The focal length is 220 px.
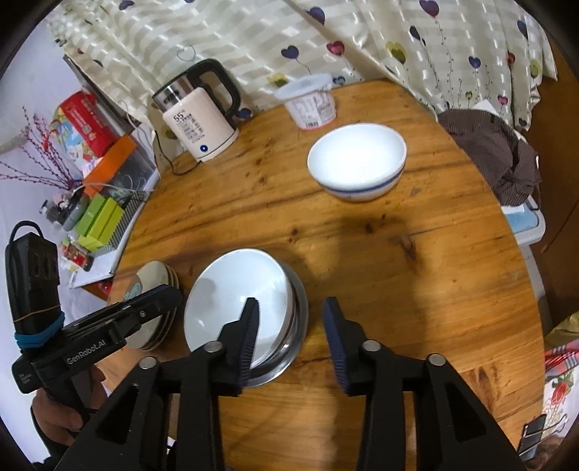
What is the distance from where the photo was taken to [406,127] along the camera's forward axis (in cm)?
29.4

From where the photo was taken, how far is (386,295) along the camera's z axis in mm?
186

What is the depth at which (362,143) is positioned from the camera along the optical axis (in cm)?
24.1

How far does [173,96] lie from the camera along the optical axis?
383 millimetres

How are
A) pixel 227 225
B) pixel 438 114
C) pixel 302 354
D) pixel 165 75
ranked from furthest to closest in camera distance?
pixel 438 114 → pixel 165 75 → pixel 227 225 → pixel 302 354

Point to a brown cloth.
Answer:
(496,156)

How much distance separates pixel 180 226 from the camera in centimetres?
40.2

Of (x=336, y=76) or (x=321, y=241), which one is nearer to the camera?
(x=321, y=241)

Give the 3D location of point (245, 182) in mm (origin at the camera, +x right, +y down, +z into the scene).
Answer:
(-77, -113, 380)

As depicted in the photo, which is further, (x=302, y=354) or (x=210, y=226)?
(x=210, y=226)

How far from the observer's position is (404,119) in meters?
0.307

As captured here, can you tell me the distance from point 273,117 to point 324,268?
0.458m

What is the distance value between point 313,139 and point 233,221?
207mm

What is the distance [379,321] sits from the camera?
177 mm

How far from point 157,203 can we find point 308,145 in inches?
16.86

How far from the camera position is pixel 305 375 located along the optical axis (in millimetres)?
177

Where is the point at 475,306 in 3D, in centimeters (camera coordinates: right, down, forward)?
(16.6, 5.4, 14.1)

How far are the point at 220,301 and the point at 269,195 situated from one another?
0.612ft
